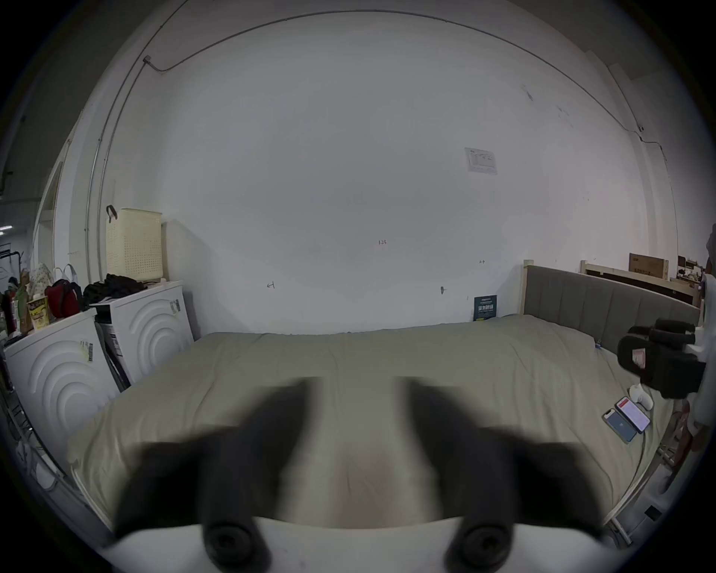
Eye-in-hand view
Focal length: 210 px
measured depth of the point at <388, 138> (meters) ... 1.01
lens-to-point at <525, 299> distance (meters) ... 1.06
lens-to-point at <191, 339> distance (meters) ... 1.06
the point at <448, 223> range from camera (meters) ... 1.10
